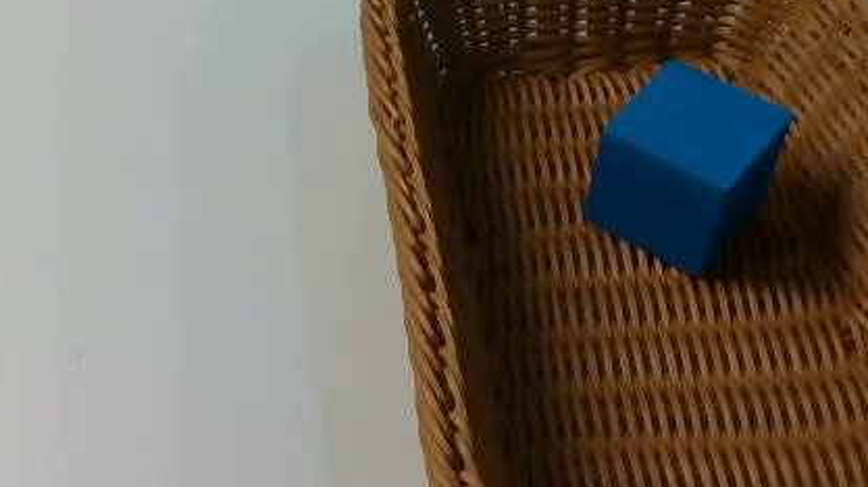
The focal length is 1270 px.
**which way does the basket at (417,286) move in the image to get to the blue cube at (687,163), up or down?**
Up

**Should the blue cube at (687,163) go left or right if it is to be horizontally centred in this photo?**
Left

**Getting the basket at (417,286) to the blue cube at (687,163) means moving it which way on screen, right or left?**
Right

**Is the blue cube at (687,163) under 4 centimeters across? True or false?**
False

